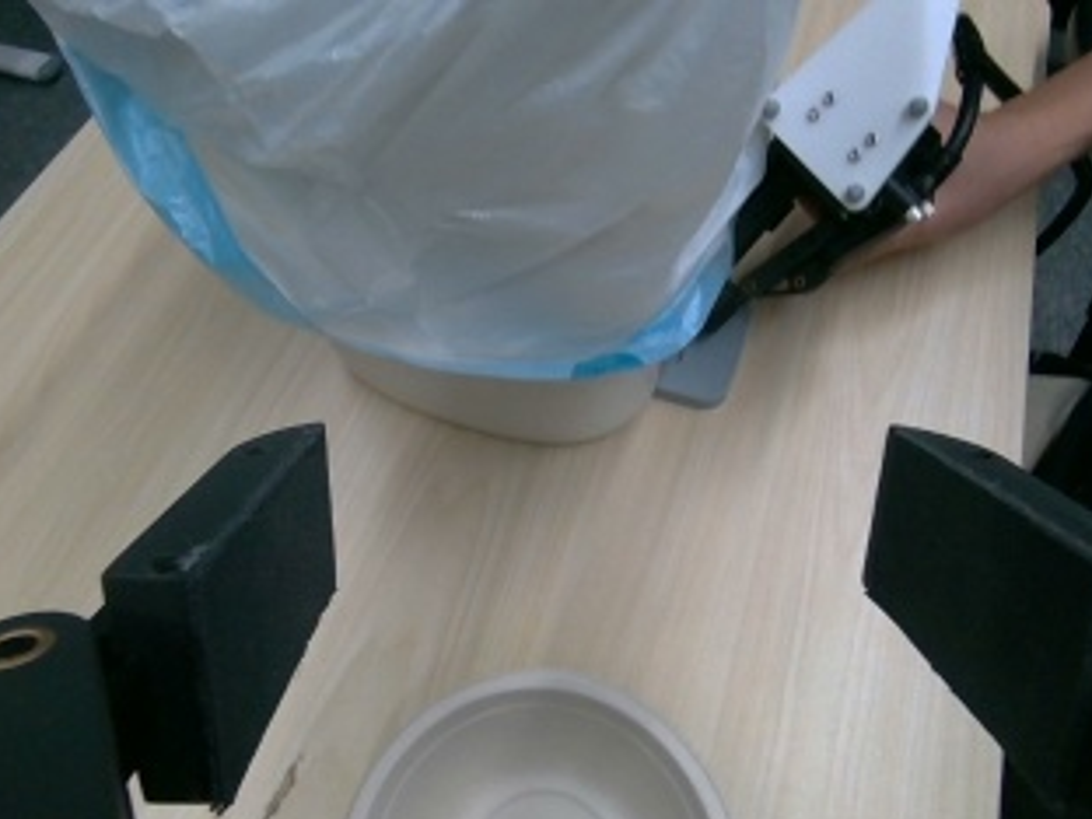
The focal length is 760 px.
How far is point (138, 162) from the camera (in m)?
0.237
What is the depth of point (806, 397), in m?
0.373
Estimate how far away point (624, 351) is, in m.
0.275
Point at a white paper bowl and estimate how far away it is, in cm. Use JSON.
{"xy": [537, 757], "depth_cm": 29.2}
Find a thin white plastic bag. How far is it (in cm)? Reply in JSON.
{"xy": [456, 169], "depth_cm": 19.5}
